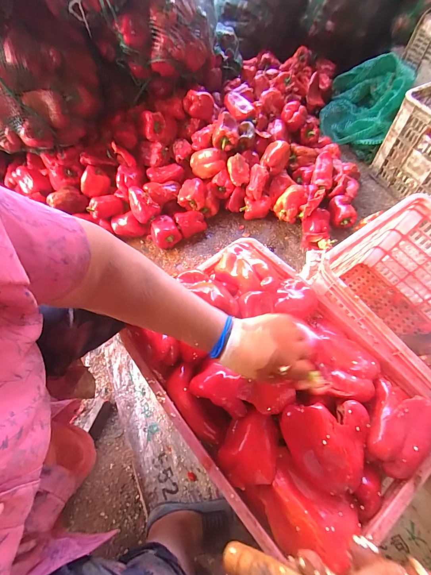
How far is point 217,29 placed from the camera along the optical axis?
3.612ft

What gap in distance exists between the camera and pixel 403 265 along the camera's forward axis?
30.35 inches

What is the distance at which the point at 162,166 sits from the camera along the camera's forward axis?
1.00 m

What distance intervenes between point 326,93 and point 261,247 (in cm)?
125.4

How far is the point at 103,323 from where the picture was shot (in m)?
0.40

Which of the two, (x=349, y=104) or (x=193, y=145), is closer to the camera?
(x=193, y=145)

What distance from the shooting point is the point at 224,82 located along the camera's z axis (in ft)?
3.81

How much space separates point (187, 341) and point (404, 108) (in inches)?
41.77

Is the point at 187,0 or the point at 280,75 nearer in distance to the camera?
the point at 187,0

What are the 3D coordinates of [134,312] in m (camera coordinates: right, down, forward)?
(-0.098, 0.031, 0.337)

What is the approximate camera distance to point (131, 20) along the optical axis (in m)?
0.81

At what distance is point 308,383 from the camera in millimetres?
404

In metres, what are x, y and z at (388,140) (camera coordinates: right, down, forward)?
(0.632, -0.536, 1.013)

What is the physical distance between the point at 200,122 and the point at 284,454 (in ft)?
3.56

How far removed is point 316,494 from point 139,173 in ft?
3.24

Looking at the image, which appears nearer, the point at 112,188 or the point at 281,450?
the point at 281,450

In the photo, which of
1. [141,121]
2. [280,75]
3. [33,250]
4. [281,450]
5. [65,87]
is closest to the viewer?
[33,250]

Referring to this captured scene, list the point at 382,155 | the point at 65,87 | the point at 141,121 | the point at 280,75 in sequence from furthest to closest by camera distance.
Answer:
the point at 280,75, the point at 382,155, the point at 141,121, the point at 65,87

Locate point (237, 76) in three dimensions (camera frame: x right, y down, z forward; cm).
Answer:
(9.2, -88.1, 115.8)

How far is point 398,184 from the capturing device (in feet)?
3.38

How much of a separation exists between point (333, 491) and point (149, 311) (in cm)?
36.6

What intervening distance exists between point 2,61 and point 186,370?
3.086 ft

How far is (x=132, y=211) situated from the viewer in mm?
909
